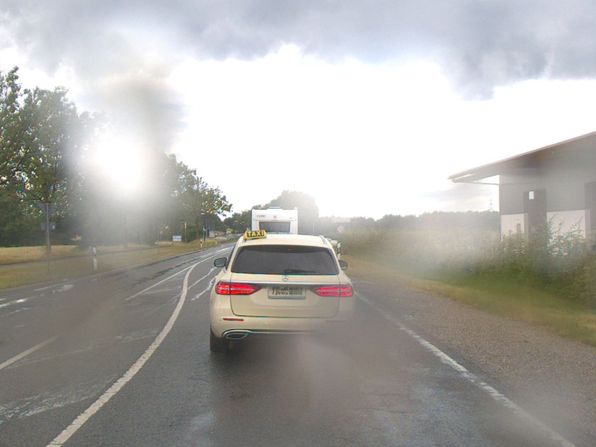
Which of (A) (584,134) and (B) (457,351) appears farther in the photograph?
(A) (584,134)

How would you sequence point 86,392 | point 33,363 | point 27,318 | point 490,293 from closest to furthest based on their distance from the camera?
1. point 86,392
2. point 33,363
3. point 27,318
4. point 490,293

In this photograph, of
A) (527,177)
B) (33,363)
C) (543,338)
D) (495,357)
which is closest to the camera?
(33,363)

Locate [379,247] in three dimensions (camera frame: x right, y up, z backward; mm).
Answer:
(5821, -1601, -53969)

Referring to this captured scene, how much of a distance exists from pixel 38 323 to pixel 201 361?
5.24m

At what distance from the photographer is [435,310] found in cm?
1610

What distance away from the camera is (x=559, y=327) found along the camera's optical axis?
13634 millimetres

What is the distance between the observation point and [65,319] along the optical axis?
1345 cm

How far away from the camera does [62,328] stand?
40.6ft

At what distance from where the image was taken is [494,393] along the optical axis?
23.8ft

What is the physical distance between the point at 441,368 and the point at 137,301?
996 cm

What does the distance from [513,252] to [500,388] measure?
59.6 feet

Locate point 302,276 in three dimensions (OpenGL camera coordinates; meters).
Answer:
(0.06, -0.58, -8.70)

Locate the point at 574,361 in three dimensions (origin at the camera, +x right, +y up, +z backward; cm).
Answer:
(356, -169, -982)

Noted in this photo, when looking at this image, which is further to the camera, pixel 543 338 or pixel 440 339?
pixel 543 338

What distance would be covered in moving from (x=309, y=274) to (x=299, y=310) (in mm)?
407

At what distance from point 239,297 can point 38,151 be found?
139 feet

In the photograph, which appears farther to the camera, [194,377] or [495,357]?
[495,357]

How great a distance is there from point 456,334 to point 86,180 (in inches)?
2095

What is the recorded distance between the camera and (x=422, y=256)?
39092 millimetres

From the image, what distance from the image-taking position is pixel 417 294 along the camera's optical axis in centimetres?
2026

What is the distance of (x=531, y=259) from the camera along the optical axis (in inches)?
911

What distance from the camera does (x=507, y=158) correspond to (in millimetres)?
60738
